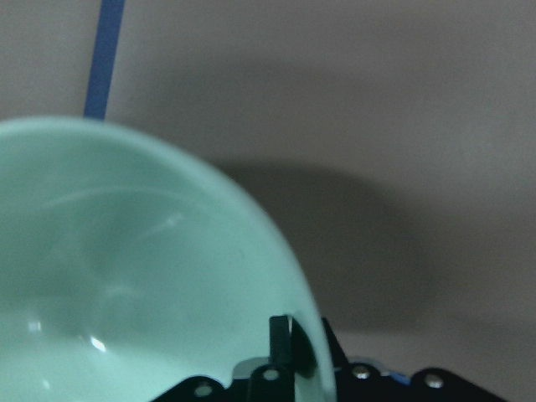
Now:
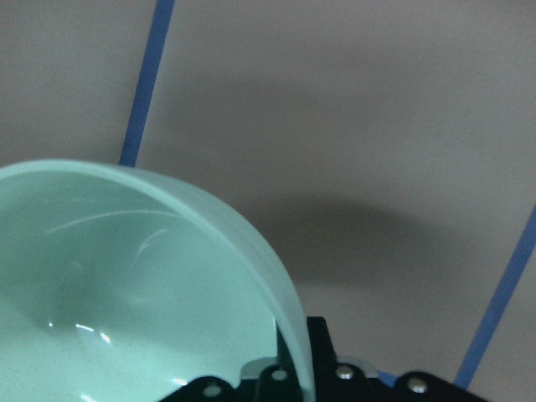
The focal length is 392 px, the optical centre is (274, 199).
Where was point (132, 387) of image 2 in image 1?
out of view
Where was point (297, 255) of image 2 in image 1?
[312, 248]
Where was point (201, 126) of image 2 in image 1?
[192, 93]
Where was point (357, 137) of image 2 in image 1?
[385, 101]
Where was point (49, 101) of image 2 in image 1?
[8, 67]
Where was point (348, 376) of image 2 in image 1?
on the gripper
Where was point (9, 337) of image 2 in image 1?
out of view
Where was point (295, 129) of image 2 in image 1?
[307, 92]
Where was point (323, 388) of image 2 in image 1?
on the gripper
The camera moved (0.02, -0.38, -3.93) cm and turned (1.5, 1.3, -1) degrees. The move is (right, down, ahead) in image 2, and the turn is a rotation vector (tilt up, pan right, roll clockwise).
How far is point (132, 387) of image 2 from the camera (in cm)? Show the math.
In image 1: out of view, so can't triangulate
Estimated depth: about 18.5 cm
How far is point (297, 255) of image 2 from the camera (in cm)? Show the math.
In image 1: (312, 248)
Lens distortion: small
Without the rotation = (312, 248) rotated by (-1.5, -1.3, 1) degrees = (302, 259)
Parallax in x = 302 - 297 = 5 px, too small to triangulate
Estimated depth: about 22.3 cm
